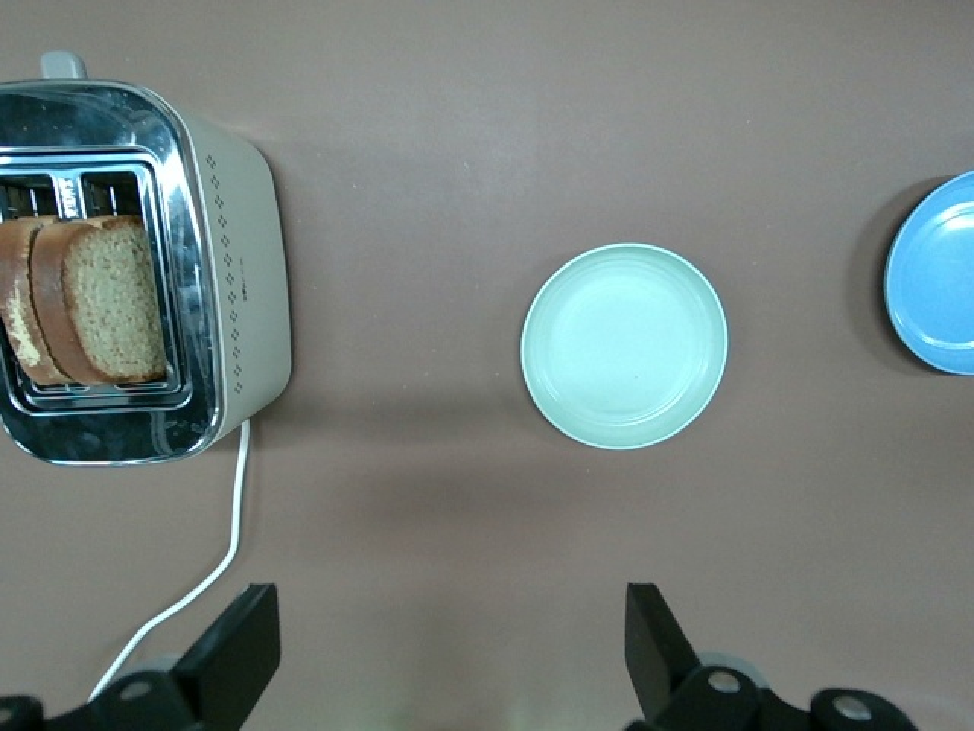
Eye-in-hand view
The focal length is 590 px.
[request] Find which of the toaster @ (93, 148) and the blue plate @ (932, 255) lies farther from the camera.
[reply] the blue plate
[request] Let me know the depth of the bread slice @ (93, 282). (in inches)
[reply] 14.0 inches
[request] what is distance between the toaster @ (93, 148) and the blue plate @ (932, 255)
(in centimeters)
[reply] 70.6 centimeters
